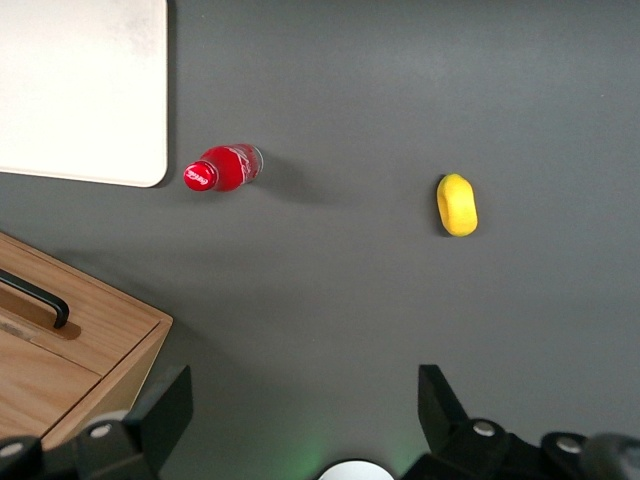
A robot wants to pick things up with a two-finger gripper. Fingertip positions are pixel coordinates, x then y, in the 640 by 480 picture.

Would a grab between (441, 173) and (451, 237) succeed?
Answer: Yes

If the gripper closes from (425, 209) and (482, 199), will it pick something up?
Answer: Yes

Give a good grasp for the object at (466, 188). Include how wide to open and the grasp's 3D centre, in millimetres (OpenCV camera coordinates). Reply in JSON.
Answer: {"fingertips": [[432, 208], [476, 200]], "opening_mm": 59, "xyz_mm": [174, -49, 517]}

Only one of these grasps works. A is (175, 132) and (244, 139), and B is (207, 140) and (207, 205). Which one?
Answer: B

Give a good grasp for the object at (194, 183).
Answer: [[208, 145], [227, 197]]

